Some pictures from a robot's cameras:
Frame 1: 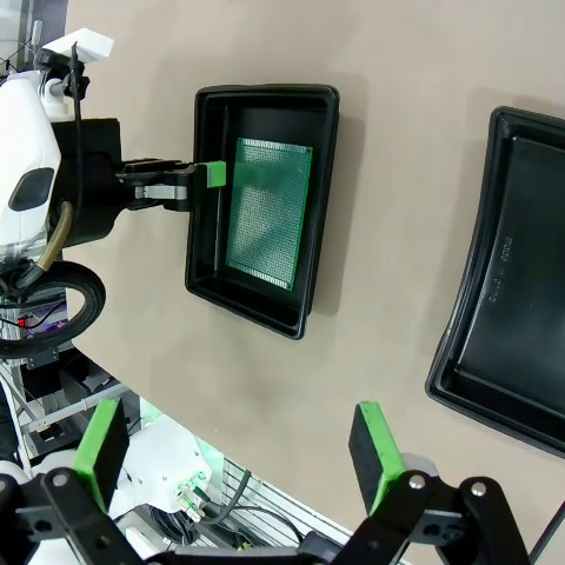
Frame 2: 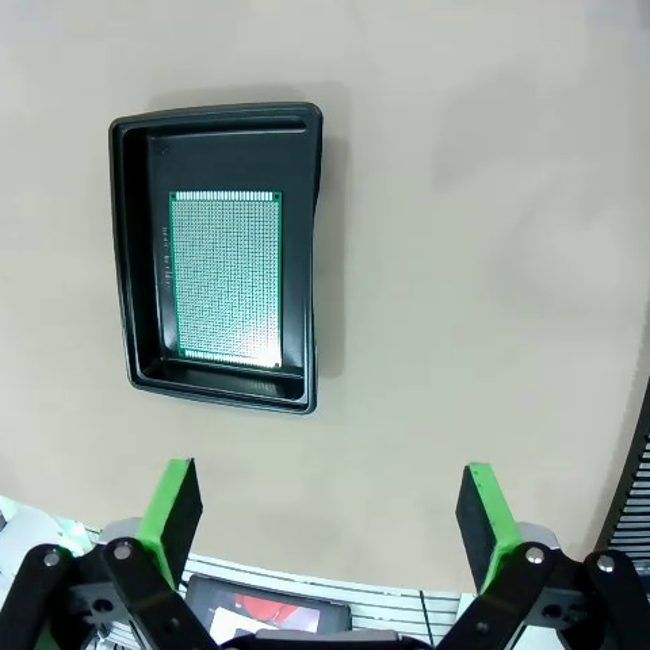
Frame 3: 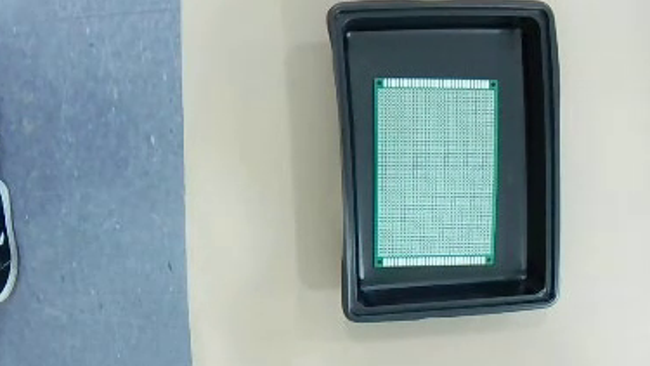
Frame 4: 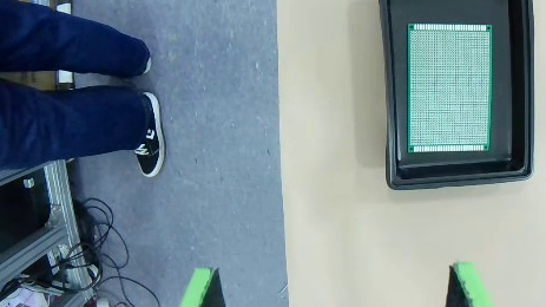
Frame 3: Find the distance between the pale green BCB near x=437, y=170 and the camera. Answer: 38.3 centimetres or so.
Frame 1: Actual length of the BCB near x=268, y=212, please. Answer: 11.9 centimetres or so.
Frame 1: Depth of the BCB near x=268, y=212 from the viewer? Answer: About 35.3 centimetres from the camera.
